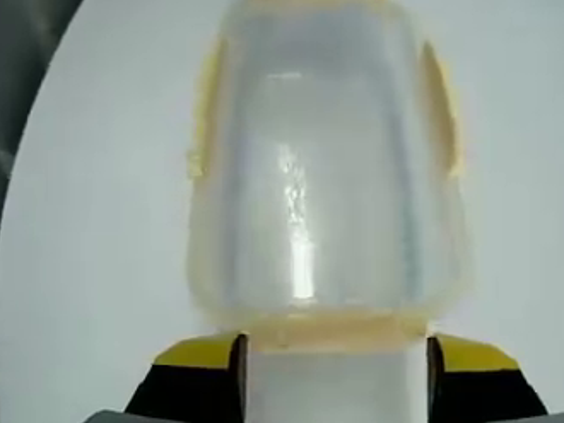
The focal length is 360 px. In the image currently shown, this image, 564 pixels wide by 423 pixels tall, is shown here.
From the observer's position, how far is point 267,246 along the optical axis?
203mm

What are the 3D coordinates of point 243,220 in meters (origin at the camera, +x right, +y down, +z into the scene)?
(-0.022, 0.006, 0.209)

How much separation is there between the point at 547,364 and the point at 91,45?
1.396ft

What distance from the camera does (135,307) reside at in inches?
7.62

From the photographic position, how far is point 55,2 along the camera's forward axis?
0.296m

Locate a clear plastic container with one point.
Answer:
(325, 168)

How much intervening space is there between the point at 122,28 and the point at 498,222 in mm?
336

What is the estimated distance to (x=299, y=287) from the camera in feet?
0.639

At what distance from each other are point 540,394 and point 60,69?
1.437 feet

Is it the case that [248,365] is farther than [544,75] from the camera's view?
No

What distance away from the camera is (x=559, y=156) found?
8.41 inches

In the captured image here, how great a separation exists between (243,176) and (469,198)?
5.58 inches

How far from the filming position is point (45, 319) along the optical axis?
0.627ft

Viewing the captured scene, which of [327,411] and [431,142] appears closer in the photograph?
[327,411]

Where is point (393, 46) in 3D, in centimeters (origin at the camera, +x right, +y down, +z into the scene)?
(8.4, -12.8, 25.0)

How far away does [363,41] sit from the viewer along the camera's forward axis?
25.2 cm

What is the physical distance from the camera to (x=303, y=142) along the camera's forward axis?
0.734 feet

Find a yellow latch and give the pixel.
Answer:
(334, 330)

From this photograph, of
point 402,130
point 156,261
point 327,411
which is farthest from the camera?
point 402,130
